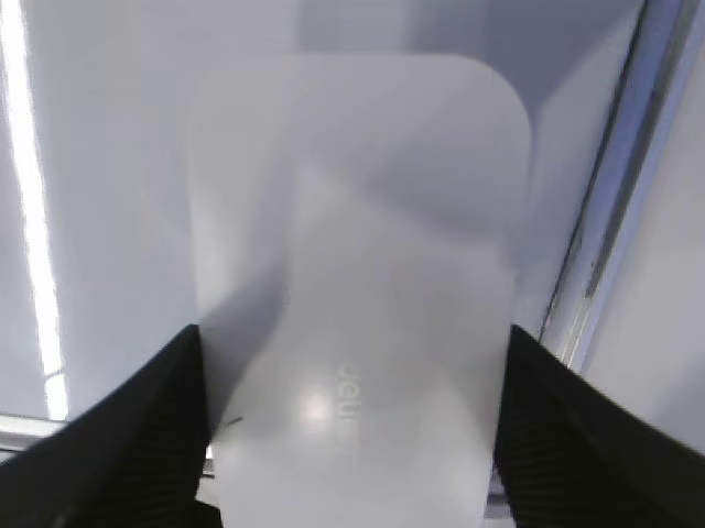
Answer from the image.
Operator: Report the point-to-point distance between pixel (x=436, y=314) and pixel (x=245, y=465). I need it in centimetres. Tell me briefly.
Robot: I get 5.3 centimeters.
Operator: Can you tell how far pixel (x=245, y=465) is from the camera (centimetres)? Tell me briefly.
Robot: The camera is 11.6 centimeters from pixel (x=245, y=465).
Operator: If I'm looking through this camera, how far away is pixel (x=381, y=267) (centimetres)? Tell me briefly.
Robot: 9.9 centimeters from the camera.
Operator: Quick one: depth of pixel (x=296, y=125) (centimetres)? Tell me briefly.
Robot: It's roughly 9.2 centimeters from the lens.
